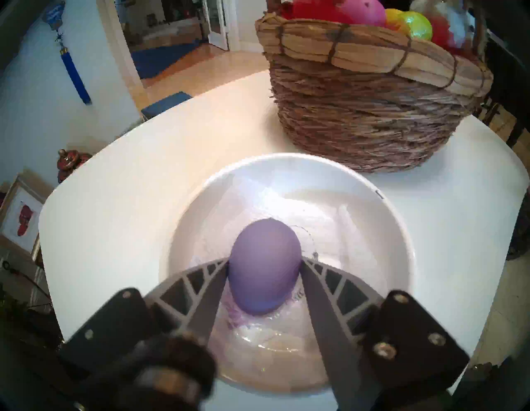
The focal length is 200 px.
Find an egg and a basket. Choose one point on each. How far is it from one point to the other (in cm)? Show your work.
Egg: at (265, 256), depth ~ 10.0 cm
Basket: at (370, 99), depth ~ 13.0 cm
Gap in the image plane ~ 12.4 cm
Depth gap = 13.0 - 10.0 = 3.0 cm
Total distance = sqrt(gap in the image plane**2 + depth gap**2) = sqrt(12.4**2 + 3.0**2) = 12.8 cm
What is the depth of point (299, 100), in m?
0.168
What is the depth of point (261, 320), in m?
0.120
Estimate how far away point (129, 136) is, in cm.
26.4
